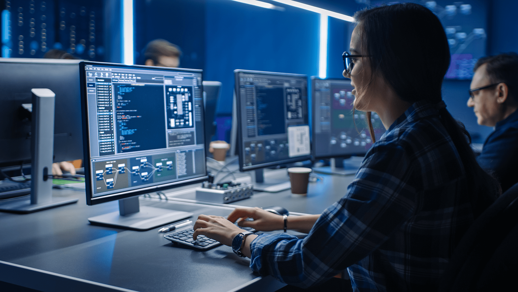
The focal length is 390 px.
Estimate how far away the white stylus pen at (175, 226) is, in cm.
119.3
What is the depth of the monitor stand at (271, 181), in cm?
192.8
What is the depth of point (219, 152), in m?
2.500
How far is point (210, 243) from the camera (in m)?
1.056
